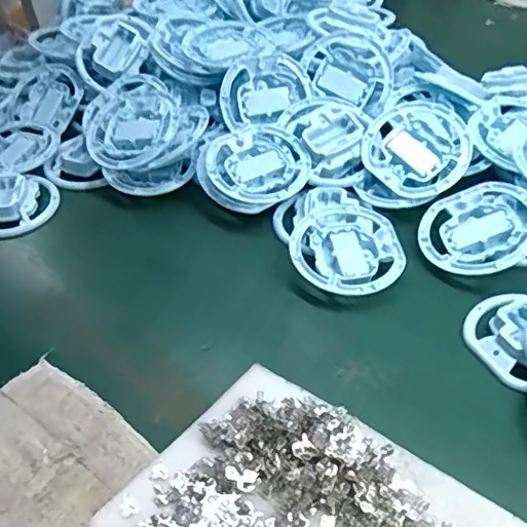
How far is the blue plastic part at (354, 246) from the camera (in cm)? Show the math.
Edges: (288, 254), (404, 254)
Physical span: about 11.0 cm
Span in the image = 404 - 288 = 116 px
Focal length: about 580 px
Distance from the camera = focal length * physical span / span in the image = 580 * 11.0 / 116 = 55.0 cm
